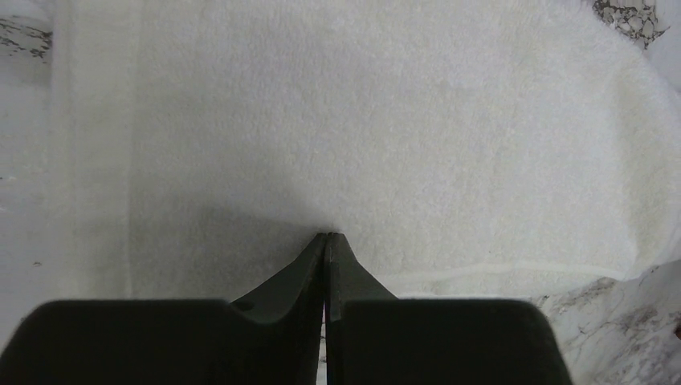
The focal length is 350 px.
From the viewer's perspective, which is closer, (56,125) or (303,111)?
(56,125)

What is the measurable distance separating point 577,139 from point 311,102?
0.17 m

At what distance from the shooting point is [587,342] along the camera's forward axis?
1.133 ft

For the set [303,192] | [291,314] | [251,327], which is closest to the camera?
[251,327]

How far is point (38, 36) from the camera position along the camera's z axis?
0.09 m

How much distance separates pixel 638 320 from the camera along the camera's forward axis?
1.278ft

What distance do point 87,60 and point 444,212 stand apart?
15.3 centimetres

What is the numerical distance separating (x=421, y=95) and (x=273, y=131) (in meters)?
0.07

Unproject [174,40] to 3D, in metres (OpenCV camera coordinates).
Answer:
(-0.050, -0.046, 0.102)

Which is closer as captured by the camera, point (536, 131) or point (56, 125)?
point (56, 125)

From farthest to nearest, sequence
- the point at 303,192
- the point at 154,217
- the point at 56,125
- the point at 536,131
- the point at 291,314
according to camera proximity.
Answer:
the point at 536,131
the point at 303,192
the point at 154,217
the point at 56,125
the point at 291,314

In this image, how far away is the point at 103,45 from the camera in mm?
96

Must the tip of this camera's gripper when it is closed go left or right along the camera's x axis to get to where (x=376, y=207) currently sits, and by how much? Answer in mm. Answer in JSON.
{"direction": "right", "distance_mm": 22}

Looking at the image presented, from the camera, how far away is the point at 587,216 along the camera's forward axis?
24.2 centimetres

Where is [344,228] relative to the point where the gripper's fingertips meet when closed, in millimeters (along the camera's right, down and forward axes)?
(7, -4, 5)

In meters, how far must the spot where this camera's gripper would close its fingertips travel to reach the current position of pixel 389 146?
0.05

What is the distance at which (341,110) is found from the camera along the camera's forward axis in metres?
0.14

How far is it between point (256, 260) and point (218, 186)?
0.04 m

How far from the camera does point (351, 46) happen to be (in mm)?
126

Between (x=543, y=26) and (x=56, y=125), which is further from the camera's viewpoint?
(x=543, y=26)

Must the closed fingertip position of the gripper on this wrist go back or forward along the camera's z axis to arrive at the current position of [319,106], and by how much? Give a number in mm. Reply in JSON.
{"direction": "back", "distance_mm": 19}

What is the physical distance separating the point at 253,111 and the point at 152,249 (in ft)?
0.20

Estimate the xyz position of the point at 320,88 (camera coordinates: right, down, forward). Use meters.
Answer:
(-0.009, -0.040, 0.128)

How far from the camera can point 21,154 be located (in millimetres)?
97

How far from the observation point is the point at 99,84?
0.324 ft

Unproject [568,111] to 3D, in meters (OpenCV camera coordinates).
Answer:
(0.126, -0.048, 0.193)

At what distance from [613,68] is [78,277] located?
0.882 ft
